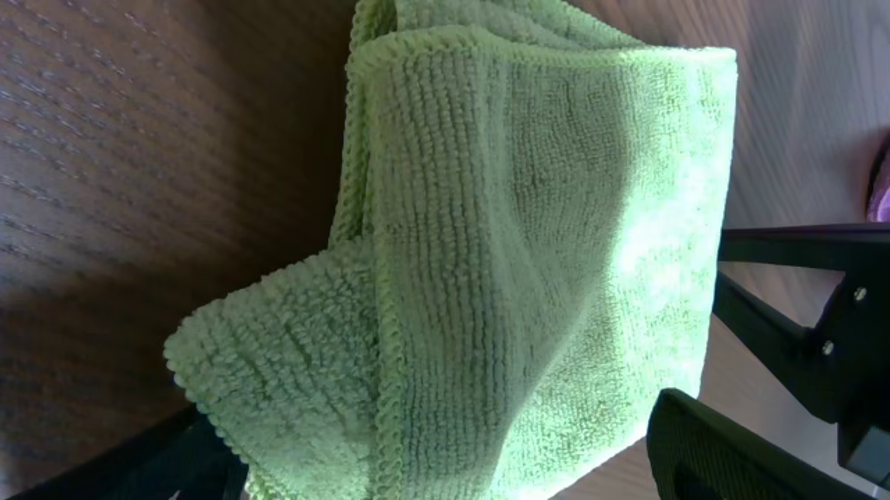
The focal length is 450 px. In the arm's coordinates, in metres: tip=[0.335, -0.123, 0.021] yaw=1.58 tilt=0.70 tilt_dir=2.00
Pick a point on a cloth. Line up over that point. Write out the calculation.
Cloth: at (440, 365)
Going straight down, the gripper lands at: (443, 410)
Gap right in the picture ≈ -0.002 m
Gap up in the picture ≈ 0.011 m
Picture right, in the arm's axes = (cos(yaw), sin(yaw)) = (cos(1.58), sin(1.58)) = (-0.009, 1.000)
Picture up, in the arm's axes = (-sin(yaw), cos(yaw)) = (-1.000, -0.009)
Move = gap right × picture right + gap up × picture up = -0.002 × (-0.009, 1.000) + 0.011 × (-1.000, -0.009) = (-0.011, -0.002) m
Target = tip + move = (0.335, -0.123) + (-0.011, -0.002) = (0.324, -0.125) m
Length of the move = √((-0.011)² + (-0.002)²) = 0.011 m
Lined up before the move (within 0.02 m)? 0.011 < 0.02, so yes
